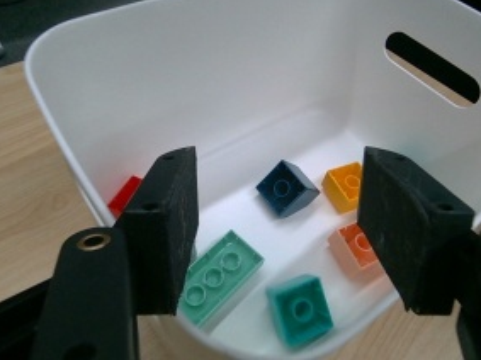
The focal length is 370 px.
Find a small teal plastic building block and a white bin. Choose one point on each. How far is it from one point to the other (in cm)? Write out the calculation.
Small teal plastic building block: at (296, 296), depth ≈ 22.0 cm
White bin: at (238, 67), depth ≈ 27.5 cm
Offset across the image ≈ 15.5 cm
Depth offset = 27.5 - 22.0 = 5.5 cm
Distance = √(offset across the image² + depth offset²) = √(15.5² + 5.5²) = 16.4 cm
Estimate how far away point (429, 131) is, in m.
0.295
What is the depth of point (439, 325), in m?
0.256
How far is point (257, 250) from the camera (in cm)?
26.8
